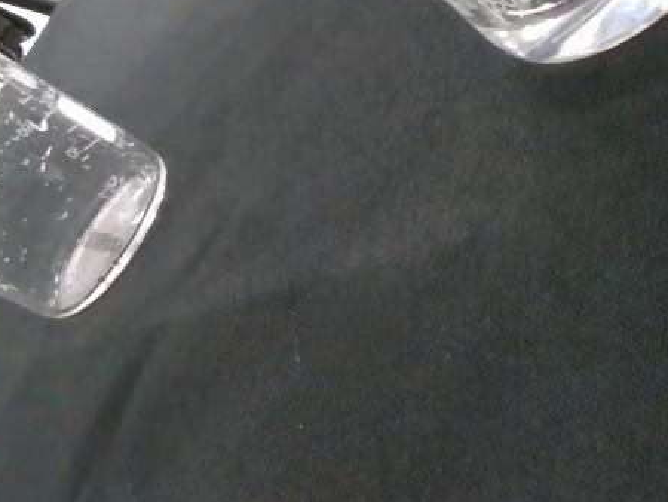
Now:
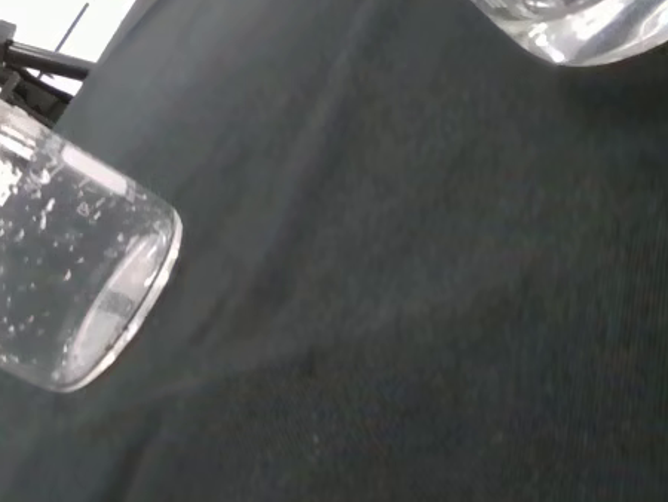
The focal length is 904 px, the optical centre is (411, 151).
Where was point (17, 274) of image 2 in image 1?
[12, 211]
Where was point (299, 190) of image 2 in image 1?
[277, 146]
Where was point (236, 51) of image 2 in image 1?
[212, 4]
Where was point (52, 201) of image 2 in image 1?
[50, 147]
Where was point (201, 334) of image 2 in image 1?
[189, 270]
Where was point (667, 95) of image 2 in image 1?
[591, 91]
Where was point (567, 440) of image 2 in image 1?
[499, 360]
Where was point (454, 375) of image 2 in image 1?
[413, 309]
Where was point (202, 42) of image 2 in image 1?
out of view
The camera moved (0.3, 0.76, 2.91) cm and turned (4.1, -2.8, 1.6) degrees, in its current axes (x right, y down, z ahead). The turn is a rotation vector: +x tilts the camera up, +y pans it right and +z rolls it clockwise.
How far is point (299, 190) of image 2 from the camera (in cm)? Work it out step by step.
In image 1: (277, 146)
Lens distortion: small
Corrected for the turn = (277, 146) rotated by (-4.1, 2.8, -1.6) degrees = (322, 214)
Disparity in y = 214 - 190 = 24 px
Pixels from centre = 214 - 151 = 63 px
Depth = (focal length * move down - pixels from centre * move ahead) / disparity = (904 * 0.76 - 63 * 2.91) / 24 = (687.04 - 183.33) / 24 = 503.71 / 24 = 21.0 cm
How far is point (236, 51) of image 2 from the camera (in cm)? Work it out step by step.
In image 1: (212, 4)
Lens distortion: small
Corrected for the turn = (212, 4) rotated by (-4.1, 2.8, -1.6) degrees = (256, 76)
Disparity in y = 76 - 51 = 25 px
Pixels from centre = 76 - 151 = -75 px
Depth = (focal length * move down - pixels from centre * move ahead) / disparity = (904 * 0.76 - (-75) * 2.91) / 25 = (687.04 - (-218.25)) / 25 = 905.29 / 25 = 36.2 cm
